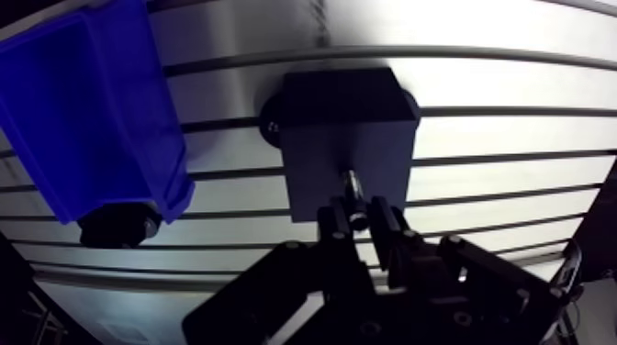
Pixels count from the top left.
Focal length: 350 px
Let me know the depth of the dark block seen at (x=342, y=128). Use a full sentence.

In camera coordinates, the dark block seen at (x=342, y=128) has a depth of 18.3 centimetres.

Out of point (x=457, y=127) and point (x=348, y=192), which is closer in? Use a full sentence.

Out of point (x=457, y=127) and point (x=348, y=192), closest to the camera is point (x=348, y=192).

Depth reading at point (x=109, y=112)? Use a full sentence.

The scene depth at point (x=109, y=112) is 25.6 centimetres.

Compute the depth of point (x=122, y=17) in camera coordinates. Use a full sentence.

In this image, the depth of point (x=122, y=17) is roughly 17.0 centimetres.

